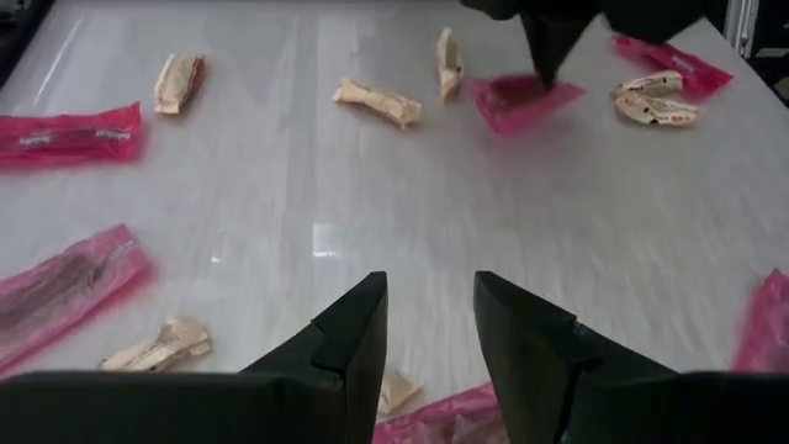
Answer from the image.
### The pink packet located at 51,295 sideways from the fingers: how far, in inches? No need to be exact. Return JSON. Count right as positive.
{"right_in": -9}

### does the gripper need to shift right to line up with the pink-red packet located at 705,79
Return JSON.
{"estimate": true}

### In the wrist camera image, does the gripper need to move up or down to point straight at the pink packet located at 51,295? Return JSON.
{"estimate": "down"}

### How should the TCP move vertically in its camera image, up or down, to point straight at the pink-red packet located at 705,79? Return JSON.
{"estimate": "up"}

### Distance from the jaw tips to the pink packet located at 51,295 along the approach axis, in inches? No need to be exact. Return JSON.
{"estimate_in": 5}

